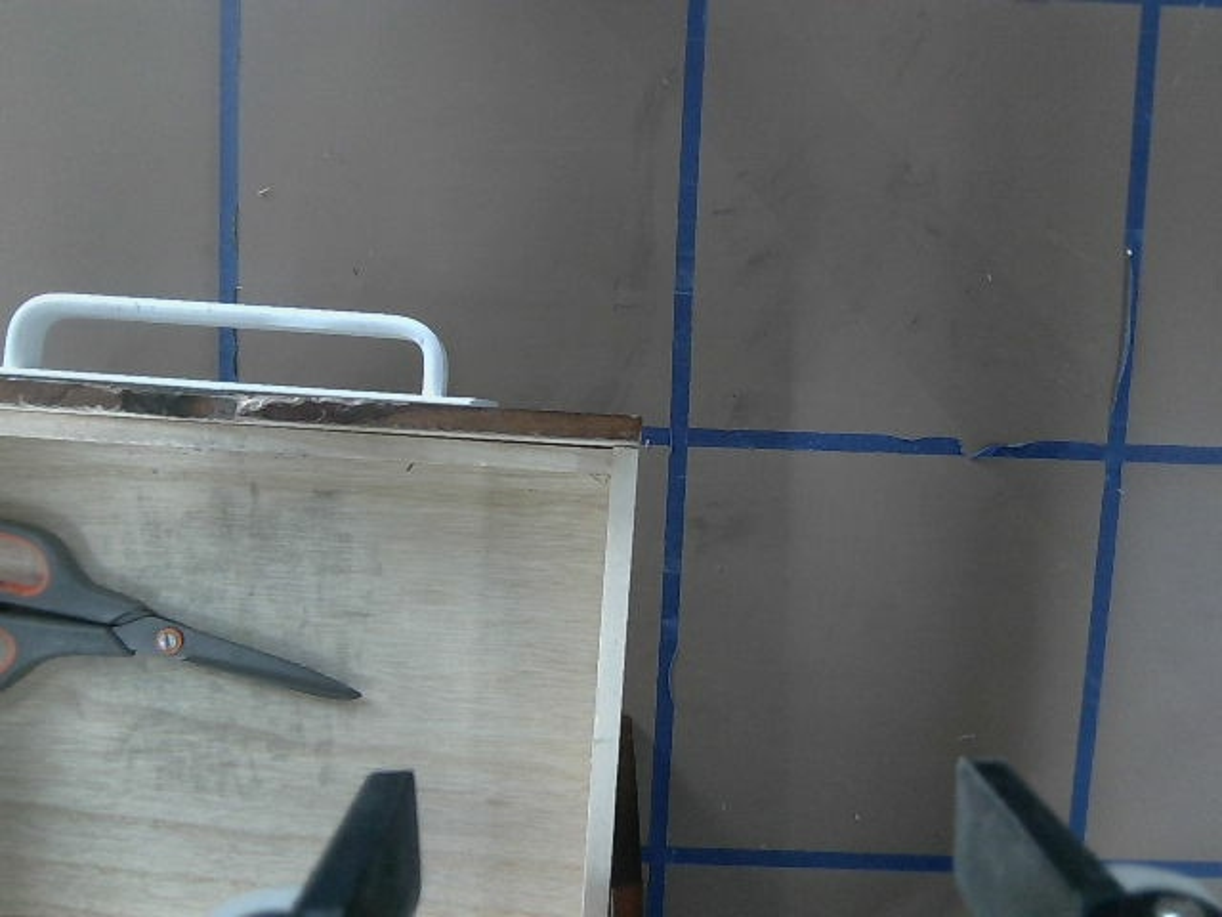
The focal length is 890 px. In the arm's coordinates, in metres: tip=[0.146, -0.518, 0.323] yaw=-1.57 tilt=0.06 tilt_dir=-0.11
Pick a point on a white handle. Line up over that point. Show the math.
White handle: pixel (44, 310)
Where the gripper would land: (638, 544)
Error right in the image ≈ -0.223 m
Error up in the image ≈ 0.114 m
Image right, in the arm's axes = (cos(yaw), sin(yaw)) = (cos(-1.57), sin(-1.57)) = (0.001, -1.000)
Image up, in the arm's axes = (-sin(yaw), cos(yaw)) = (1.000, 0.001)
Move = error right × image right + error up × image up = -0.223 × (0.001, -1.000) + 0.114 × (1.000, 0.001) = (0.114, 0.223) m
Target = tip + move = (0.146, -0.518) + (0.114, 0.223) = (0.260, -0.295) m
Length of the move = √(0.114² + 0.223²) = 0.250 m
Lined up to begin with (within 0.02 m)? 0.250 ≥ 0.02, so no
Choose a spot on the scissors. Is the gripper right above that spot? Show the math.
Scissors: pixel (58, 612)
Where the gripper would land: (638, 544)
Error right in the image ≈ -0.238 m
Error up in the image ≈ -0.005 m
Image right, in the arm's axes = (cos(yaw), sin(yaw)) = (cos(-1.57), sin(-1.57)) = (0.001, -1.000)
Image up, in the arm's axes = (-sin(yaw), cos(yaw)) = (1.000, 0.001)
Move = error right × image right + error up × image up = -0.238 × (0.001, -1.000) + (-0.005) × (1.000, 0.001) = (-0.005, 0.238) m
Target = tip + move = (0.146, -0.518) + (-0.005, 0.238) = (0.141, -0.280) m
Length of the move = √((-0.005)² + 0.238²) = 0.238 m
Lined up (within 0.02 m)? 0.238 ≥ 0.02, so no
